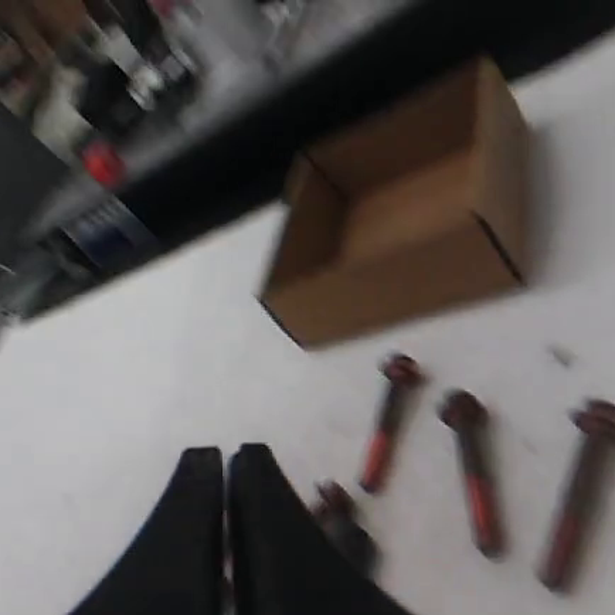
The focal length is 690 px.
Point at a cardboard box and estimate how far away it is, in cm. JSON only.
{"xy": [434, 163], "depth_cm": 50.5}
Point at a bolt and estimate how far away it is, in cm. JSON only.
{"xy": [462, 411], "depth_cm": 33.1}
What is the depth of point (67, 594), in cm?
43.5
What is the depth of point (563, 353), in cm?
32.4
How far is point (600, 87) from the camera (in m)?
0.446
